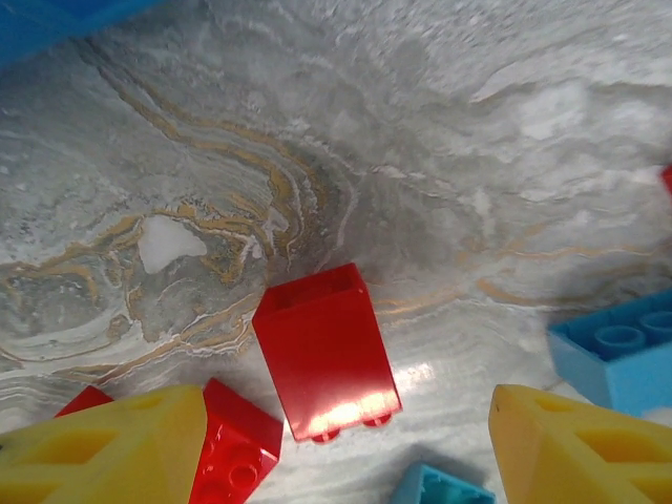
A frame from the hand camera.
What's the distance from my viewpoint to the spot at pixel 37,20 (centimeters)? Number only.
9.1

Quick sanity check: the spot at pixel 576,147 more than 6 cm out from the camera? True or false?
true

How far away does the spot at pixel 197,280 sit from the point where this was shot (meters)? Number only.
0.136

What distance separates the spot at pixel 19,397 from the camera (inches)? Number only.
5.5

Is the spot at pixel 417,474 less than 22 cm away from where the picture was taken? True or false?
true

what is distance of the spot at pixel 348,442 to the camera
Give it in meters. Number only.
0.149

